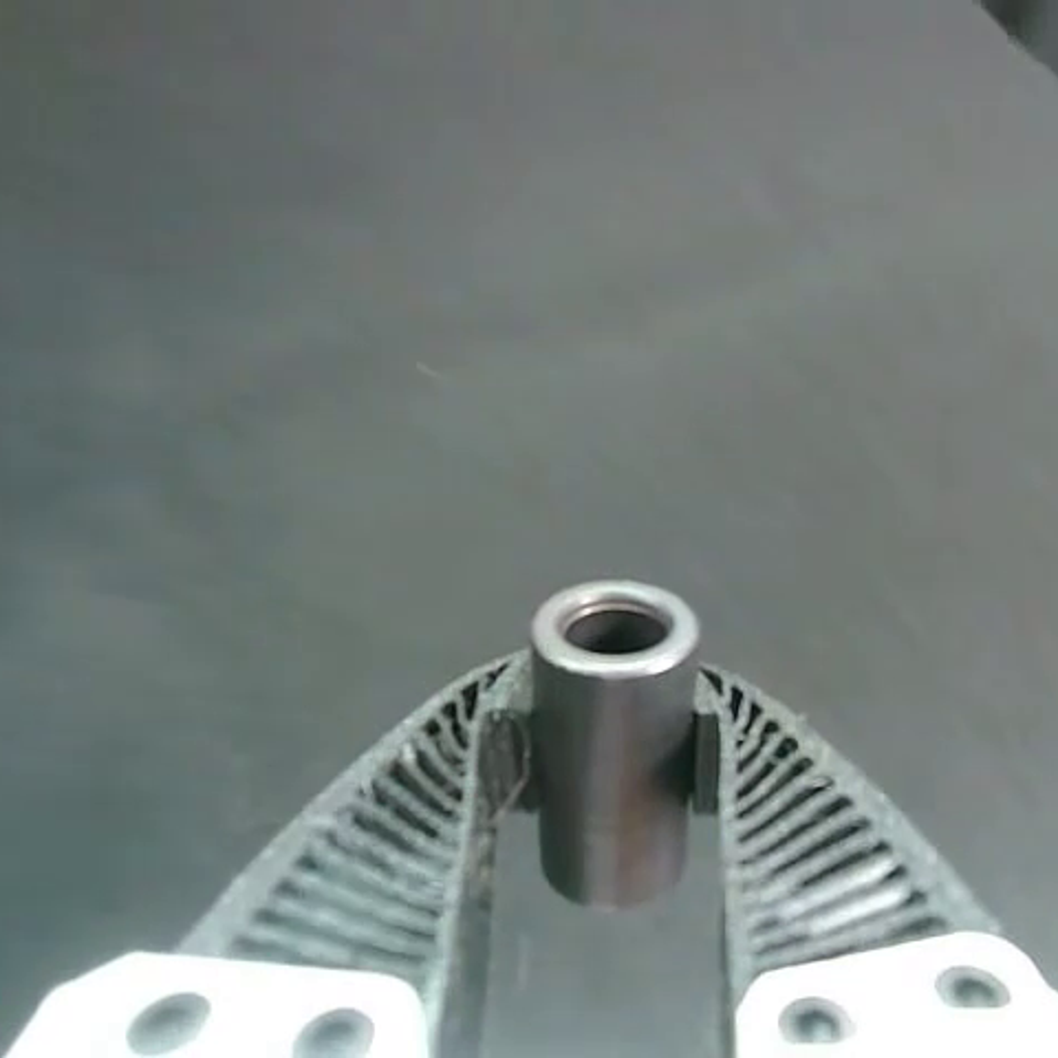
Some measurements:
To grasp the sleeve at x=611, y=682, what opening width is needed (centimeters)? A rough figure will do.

I'd estimate 2 centimeters.

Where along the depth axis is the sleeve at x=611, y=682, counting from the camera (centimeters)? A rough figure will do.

11 centimeters or so.

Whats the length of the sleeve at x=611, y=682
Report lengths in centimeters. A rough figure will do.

Around 4 centimeters, longest side.

